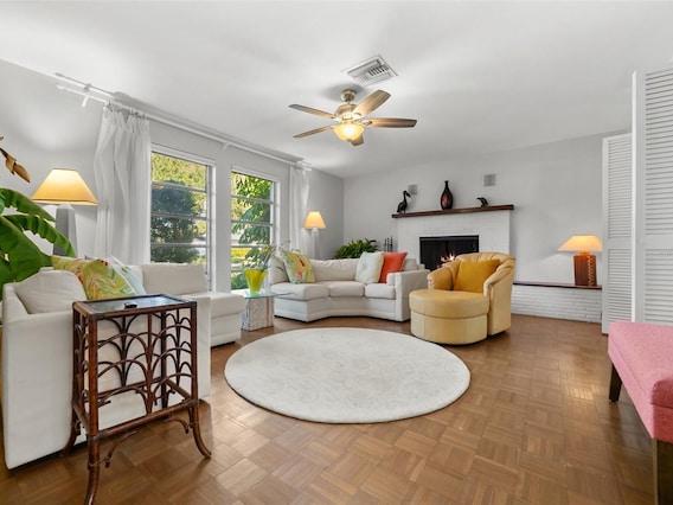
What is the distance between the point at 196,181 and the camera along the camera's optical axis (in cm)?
418

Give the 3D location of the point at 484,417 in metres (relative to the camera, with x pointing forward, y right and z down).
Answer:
(1.81, 0.81, 0.92)

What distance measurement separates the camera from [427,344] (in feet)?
10.1

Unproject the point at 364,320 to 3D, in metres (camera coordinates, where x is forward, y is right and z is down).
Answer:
(4.20, 0.35, 0.90)

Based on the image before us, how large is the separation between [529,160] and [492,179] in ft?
1.79

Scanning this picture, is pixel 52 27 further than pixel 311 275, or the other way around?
pixel 311 275

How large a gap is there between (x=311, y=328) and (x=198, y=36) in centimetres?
292

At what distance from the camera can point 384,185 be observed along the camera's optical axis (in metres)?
6.34

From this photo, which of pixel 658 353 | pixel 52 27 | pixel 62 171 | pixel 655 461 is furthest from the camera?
pixel 62 171

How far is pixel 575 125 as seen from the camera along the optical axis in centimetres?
417

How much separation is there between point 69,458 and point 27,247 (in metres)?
1.16

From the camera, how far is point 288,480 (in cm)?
129

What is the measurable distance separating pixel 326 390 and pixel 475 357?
148 cm

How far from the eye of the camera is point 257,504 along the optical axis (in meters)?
1.15

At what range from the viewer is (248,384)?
212 centimetres

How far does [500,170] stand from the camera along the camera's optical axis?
5199 millimetres

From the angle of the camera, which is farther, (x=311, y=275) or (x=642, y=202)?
(x=311, y=275)

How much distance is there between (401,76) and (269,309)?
278 cm

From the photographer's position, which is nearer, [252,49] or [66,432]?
[66,432]

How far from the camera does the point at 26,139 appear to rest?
8.68 feet

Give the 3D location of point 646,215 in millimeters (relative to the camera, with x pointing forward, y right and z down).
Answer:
(2136, 1980, -239)

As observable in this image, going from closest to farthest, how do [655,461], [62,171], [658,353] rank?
[655,461]
[658,353]
[62,171]

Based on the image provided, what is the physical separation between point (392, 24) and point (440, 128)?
2193 millimetres
